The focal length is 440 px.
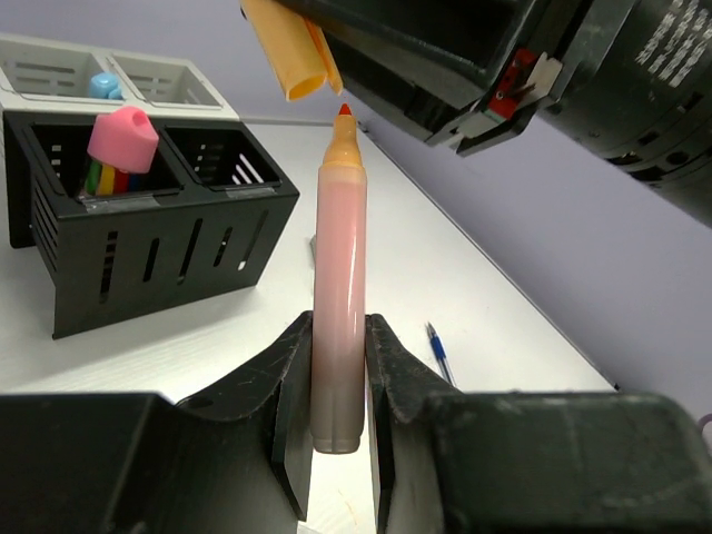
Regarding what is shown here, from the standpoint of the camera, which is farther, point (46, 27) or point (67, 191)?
point (46, 27)

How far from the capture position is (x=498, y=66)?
0.355 feet

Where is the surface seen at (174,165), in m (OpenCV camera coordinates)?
(-0.141, -0.082, 0.330)

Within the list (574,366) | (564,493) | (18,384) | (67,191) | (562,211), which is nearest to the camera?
(564,493)

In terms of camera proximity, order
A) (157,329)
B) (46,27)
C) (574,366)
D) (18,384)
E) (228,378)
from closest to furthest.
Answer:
(228,378) → (18,384) → (157,329) → (46,27) → (574,366)

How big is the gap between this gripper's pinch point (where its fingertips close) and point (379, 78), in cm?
8.5

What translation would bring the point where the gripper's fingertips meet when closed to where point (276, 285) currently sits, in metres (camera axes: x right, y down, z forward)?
(-0.085, -0.003, 0.328)

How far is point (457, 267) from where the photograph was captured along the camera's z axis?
682mm

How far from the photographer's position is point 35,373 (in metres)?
0.308

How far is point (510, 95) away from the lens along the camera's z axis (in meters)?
0.119

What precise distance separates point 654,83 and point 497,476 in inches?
5.59

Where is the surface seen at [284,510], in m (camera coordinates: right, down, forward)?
(-0.012, 0.037, 0.068)

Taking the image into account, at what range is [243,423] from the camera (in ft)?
0.139

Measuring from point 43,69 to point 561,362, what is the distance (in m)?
0.696

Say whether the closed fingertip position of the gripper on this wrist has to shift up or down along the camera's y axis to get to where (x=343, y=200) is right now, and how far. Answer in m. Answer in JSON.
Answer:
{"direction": "up", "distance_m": 0.036}

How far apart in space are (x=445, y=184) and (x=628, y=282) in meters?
0.356

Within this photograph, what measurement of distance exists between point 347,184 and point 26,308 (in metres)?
0.340

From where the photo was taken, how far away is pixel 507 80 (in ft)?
0.391

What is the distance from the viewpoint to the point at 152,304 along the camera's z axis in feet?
1.224

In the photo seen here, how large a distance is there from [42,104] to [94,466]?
373 mm

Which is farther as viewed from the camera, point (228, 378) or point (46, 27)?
point (46, 27)

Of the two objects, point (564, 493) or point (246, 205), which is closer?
point (564, 493)

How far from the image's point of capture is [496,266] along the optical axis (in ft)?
2.517

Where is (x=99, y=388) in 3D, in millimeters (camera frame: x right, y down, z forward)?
(-194, 86, 321)

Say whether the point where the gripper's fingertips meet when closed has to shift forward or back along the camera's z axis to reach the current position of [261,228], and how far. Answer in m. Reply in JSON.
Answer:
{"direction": "forward", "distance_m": 0.239}

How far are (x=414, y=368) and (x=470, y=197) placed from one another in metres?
0.763

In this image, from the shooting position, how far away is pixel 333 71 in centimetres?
12.8
